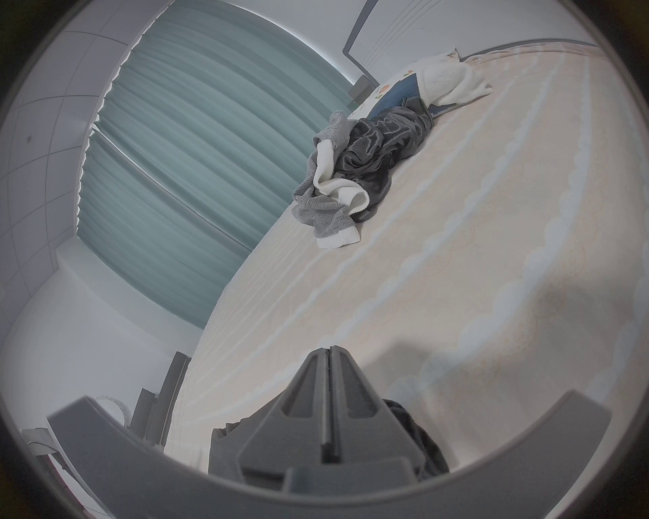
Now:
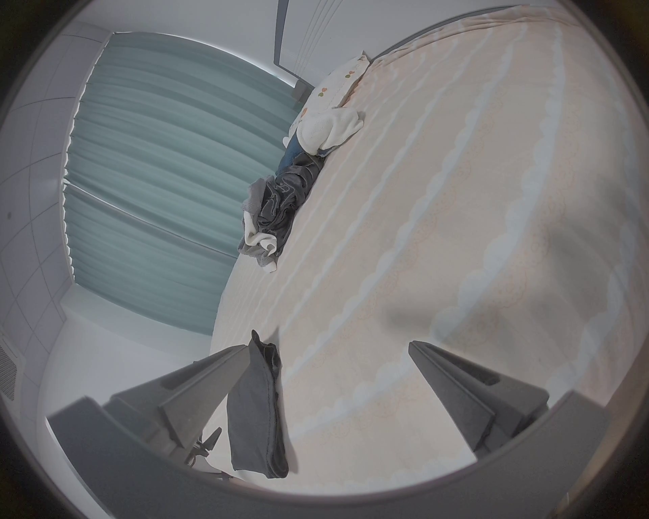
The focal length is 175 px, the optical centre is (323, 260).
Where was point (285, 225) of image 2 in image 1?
[379, 178]
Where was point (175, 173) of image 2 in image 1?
[208, 143]
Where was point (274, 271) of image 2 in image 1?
[353, 244]
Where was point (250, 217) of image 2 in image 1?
[332, 148]
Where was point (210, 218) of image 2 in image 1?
[233, 200]
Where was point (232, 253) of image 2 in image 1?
[247, 245]
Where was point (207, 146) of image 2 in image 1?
[249, 122]
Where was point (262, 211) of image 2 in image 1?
[352, 146]
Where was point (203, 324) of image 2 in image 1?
[197, 315]
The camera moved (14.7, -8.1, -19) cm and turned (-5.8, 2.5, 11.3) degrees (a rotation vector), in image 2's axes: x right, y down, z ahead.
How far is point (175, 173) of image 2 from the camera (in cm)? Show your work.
Same point in image 1: (208, 143)
Lens distortion: too large to triangulate
Depth by eye ≈ 116.3 cm
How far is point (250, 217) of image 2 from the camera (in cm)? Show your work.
Same point in image 1: (332, 148)
Lens distortion: too large to triangulate
Depth by eye ≈ 40.6 cm
